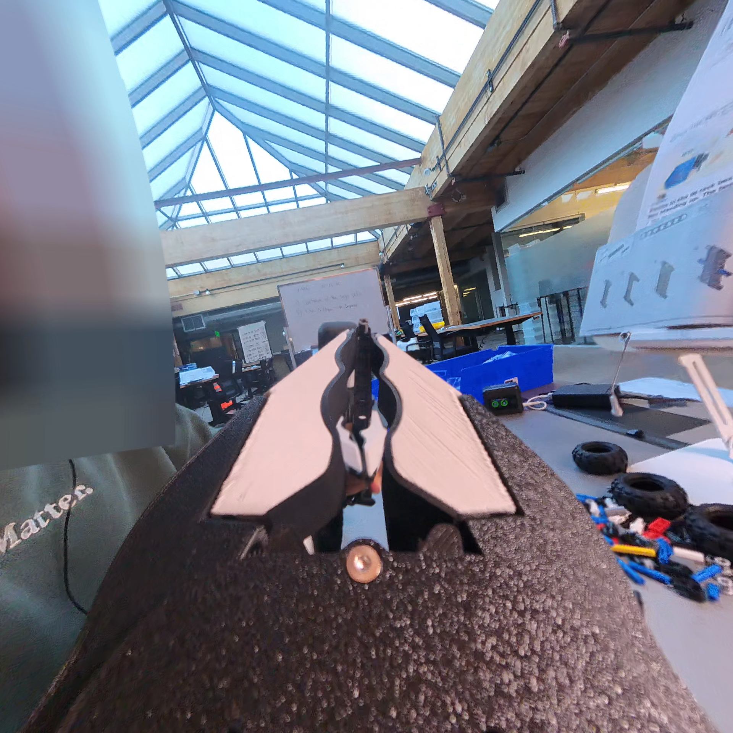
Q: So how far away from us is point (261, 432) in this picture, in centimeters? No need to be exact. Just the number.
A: 8
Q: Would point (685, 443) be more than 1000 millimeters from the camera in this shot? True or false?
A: False.
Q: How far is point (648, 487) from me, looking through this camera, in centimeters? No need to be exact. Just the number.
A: 31
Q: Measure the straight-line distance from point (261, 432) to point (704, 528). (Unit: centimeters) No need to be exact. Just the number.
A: 35
